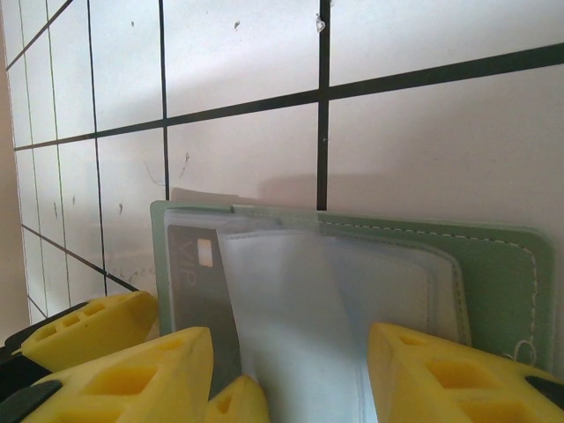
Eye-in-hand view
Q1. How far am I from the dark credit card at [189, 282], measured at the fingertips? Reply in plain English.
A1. Around 7.0 cm, I'd say.

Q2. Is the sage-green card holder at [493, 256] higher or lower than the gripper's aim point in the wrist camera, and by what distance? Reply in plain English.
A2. Offset is 2.9 cm up.

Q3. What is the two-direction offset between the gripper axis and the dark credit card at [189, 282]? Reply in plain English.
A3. Move the gripper 4.2 cm to the left and 2.0 cm down.

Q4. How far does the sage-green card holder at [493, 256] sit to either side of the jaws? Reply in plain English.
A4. Best guess: 4.6 cm to the right.

